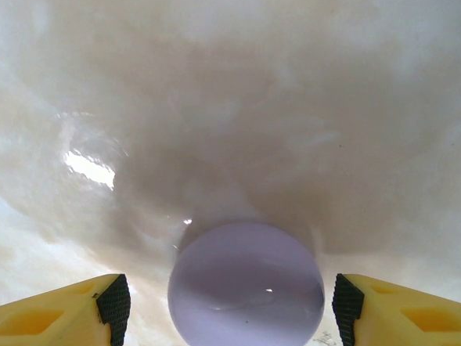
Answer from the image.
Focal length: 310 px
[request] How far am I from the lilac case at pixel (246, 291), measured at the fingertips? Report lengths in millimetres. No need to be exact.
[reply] 5 mm
